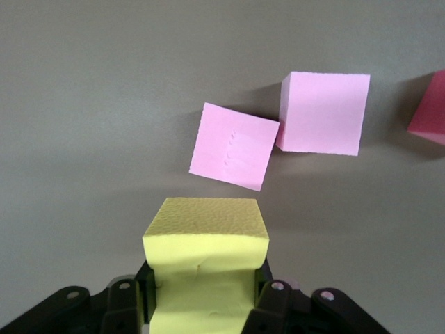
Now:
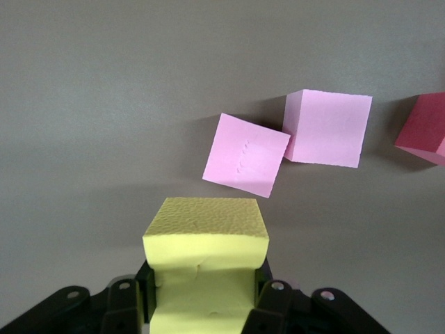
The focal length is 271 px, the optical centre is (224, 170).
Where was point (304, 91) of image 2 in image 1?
[292, 74]
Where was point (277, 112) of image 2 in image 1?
[272, 101]
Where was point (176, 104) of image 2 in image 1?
[167, 98]
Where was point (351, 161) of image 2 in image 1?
[350, 149]
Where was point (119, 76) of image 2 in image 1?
[110, 73]
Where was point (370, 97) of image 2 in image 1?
[367, 76]
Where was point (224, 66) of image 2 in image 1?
[214, 56]
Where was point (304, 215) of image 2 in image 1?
[308, 210]
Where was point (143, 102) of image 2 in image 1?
[135, 98]
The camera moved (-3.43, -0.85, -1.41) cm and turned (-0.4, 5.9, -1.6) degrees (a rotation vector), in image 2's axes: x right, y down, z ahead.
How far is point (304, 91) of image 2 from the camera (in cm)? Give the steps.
Same point in image 1: (292, 74)
Lens distortion: small
With the camera's turn undone = (292, 74) rotated by (0.4, -5.9, 1.6) degrees = (266, 75)
Shift in x = 266 - 304 = -38 px
Pixels from centre = 266 - 224 = 42 px
Depth = (focal length * move right - pixels from centre * move ahead) / shift = (271 * (-3.43) - 42 * (-1.41)) / (-38) = (-929.53 - (-59.22)) / (-38) = -870.31 / (-38) = 22.9 cm
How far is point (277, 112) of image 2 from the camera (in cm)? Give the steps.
Same point in image 1: (272, 101)
Lens distortion: small
With the camera's turn undone = (272, 101) rotated by (0.4, -5.9, 1.6) degrees = (246, 101)
Shift in x = 246 - 277 = -31 px
Pixels from centre = 246 - 224 = 22 px
Depth = (focal length * move right - pixels from centre * move ahead) / shift = (271 * (-3.43) - 22 * (-1.41)) / (-31) = (-929.53 - (-31.02)) / (-31) = -898.51 / (-31) = 29.0 cm
